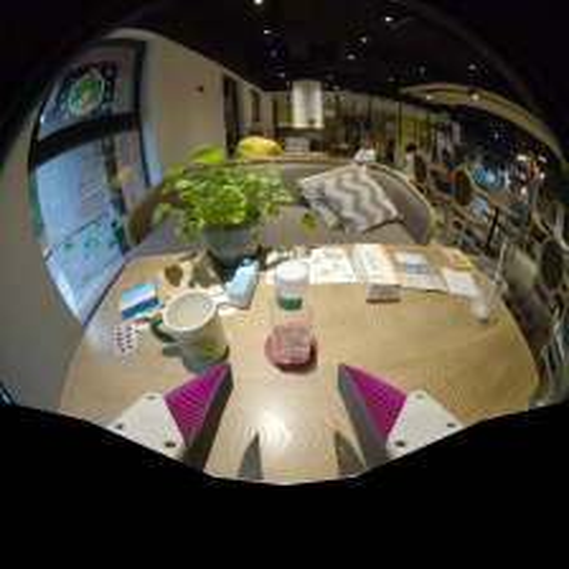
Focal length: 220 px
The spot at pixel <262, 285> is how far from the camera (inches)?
19.4

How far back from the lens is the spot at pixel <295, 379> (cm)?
31.7

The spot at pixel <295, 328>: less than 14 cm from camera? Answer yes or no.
No.

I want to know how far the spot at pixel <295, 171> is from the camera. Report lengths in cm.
133.7

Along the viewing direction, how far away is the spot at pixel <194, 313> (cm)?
34.5

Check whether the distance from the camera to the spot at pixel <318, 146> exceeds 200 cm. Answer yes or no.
Yes.

